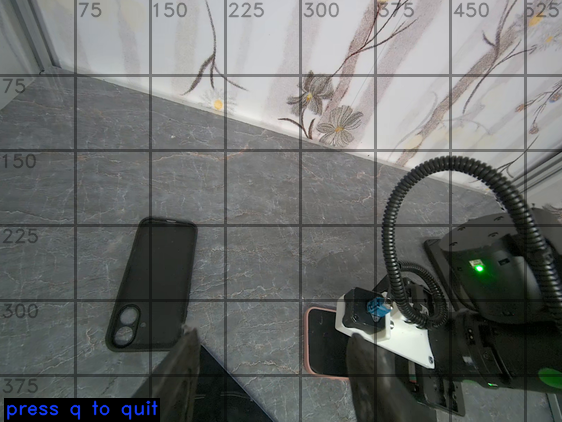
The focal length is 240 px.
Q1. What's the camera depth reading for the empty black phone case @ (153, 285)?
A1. About 10.9 inches.

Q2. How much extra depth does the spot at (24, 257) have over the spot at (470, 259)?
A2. Just about 2.8 inches.

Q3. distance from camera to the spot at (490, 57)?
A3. Somewhere near 18.7 inches.

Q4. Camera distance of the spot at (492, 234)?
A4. Looks like 7.0 inches.

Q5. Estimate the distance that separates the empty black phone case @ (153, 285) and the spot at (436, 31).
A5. I'd say 24.0 inches.

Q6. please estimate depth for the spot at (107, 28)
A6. About 15.8 inches from the camera.

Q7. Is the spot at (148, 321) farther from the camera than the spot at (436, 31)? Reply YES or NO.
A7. NO.

